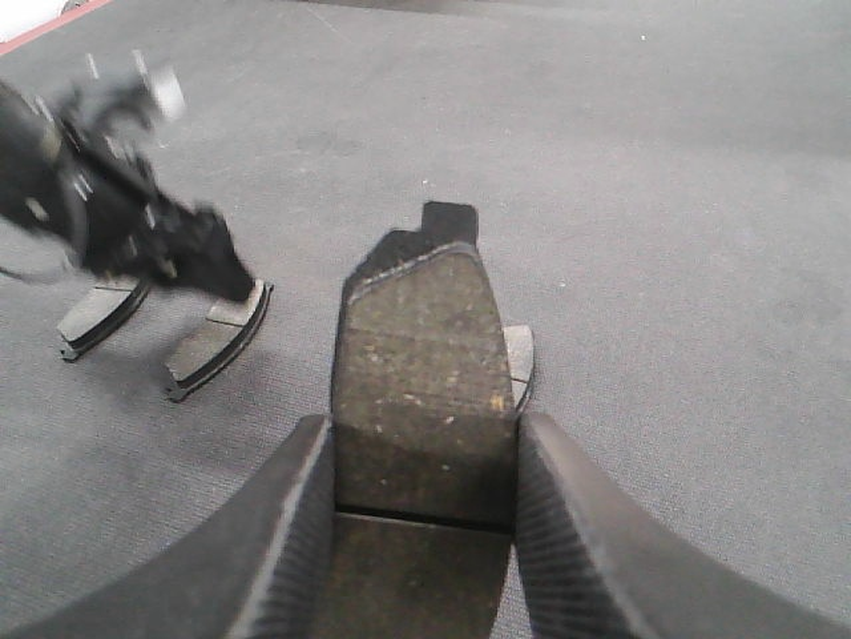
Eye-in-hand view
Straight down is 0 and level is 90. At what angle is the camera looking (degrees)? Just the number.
46
